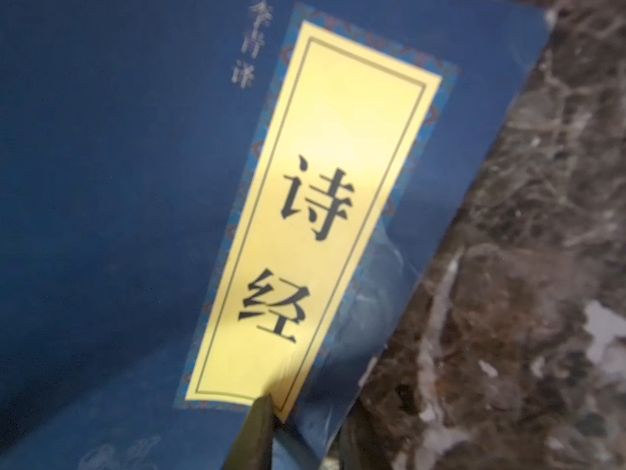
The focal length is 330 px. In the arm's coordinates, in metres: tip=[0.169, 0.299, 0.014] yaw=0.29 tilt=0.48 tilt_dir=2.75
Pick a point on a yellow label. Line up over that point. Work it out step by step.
Yellow label: pixel (354, 100)
Going straight down, the gripper lands at: (299, 413)
Gap right in the image ≈ 0.016 m
Gap up in the image ≈ 0.078 m
Image right, in the arm's axes = (cos(yaw), sin(yaw)) = (cos(0.29), sin(0.29)) = (0.958, 0.286)
Image up, in the arm's axes = (-sin(yaw), cos(yaw)) = (-0.286, 0.958)
Move = gap right × image right + gap up × image up = 0.016 × (0.958, 0.286) + 0.078 × (-0.286, 0.958) = (-0.007, 0.079) m
New position = tip + move = (0.169, 0.299) + (-0.007, 0.079) = (0.162, 0.378) m
Distance to move = √((-0.007)² + 0.079²) = 0.079 m
Already lined up (within 0.02 m)? 0.079 ≥ 0.02, so no
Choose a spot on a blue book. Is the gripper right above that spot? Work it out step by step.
Blue book: pixel (272, 121)
Going straight down, the gripper lands at: (299, 413)
Gap right in the image ≈ -0.002 m
Gap up in the image ≈ 0.075 m
Image right, in the arm's axes = (cos(yaw), sin(yaw)) = (cos(0.29), sin(0.29)) = (0.958, 0.286)
Image up, in the arm's axes = (-sin(yaw), cos(yaw)) = (-0.286, 0.958)
Move = gap right × image right + gap up × image up = -0.002 × (0.958, 0.286) + 0.075 × (-0.286, 0.958) = (-0.023, 0.071) m
New position = tip + move = (0.169, 0.299) + (-0.023, 0.071) = (0.146, 0.370) m
Distance to move = √((-0.023)² + 0.071²) = 0.075 m
Lined up (within 0.02 m)? 0.075 ≥ 0.02, so no
